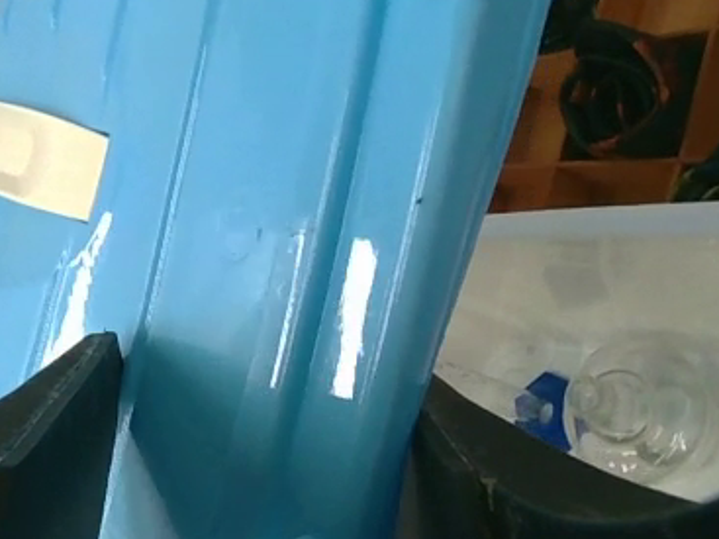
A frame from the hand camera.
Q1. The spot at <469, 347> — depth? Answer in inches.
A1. 21.8 inches

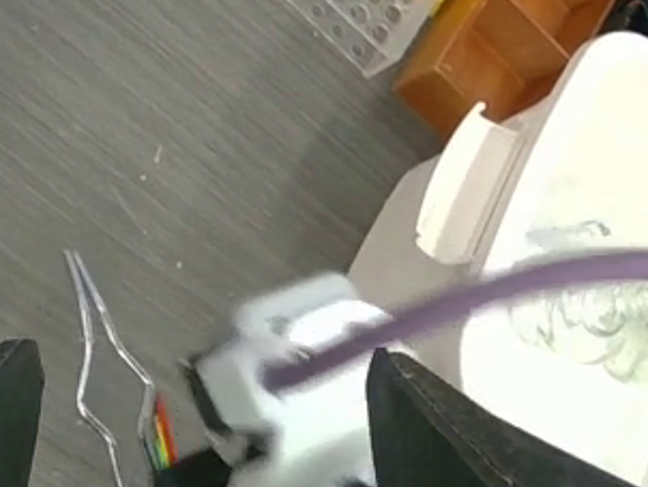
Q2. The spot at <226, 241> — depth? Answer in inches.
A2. 20.1 inches

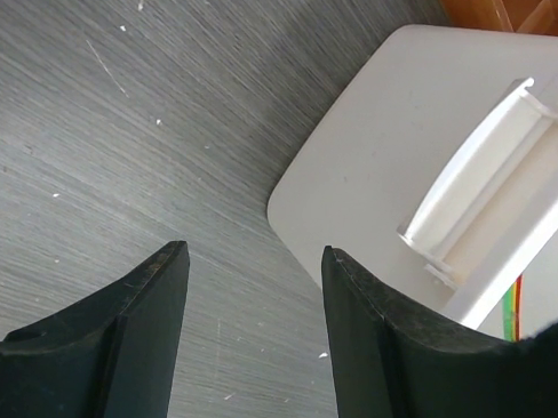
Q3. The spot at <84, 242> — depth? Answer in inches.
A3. 10.9 inches

